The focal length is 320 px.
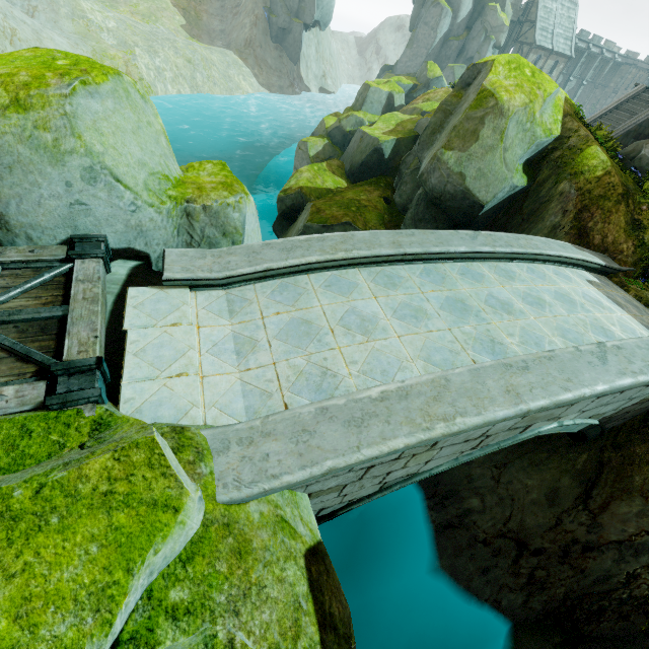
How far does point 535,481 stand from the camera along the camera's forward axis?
916 centimetres

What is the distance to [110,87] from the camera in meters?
4.77

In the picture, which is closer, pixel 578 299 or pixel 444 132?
pixel 578 299

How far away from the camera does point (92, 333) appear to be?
385 centimetres

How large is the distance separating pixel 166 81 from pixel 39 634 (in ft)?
158

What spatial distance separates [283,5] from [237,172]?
89.7 feet

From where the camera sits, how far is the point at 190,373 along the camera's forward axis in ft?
12.9

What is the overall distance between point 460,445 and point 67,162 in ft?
22.2

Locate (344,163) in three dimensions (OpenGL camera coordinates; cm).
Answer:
(128, 1041, -2102)

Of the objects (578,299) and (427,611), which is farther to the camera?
(427,611)

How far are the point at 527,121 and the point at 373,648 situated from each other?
16063 millimetres

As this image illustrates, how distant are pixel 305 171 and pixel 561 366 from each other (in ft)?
54.4

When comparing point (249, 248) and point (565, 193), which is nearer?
point (249, 248)

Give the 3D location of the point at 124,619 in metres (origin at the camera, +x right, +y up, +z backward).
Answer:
(-1.26, -1.85, -2.04)

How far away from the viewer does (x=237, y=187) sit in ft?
20.5

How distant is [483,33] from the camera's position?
4259cm

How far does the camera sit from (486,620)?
9602 mm

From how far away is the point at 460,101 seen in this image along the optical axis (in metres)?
10.5

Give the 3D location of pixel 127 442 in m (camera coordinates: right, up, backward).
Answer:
(-1.56, -0.93, -2.56)

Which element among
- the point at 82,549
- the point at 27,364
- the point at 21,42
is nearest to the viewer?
the point at 82,549

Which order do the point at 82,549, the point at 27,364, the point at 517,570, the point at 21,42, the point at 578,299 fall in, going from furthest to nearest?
the point at 21,42 > the point at 517,570 > the point at 578,299 > the point at 27,364 > the point at 82,549

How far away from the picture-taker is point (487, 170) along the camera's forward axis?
9414 millimetres

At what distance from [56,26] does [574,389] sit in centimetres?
4910
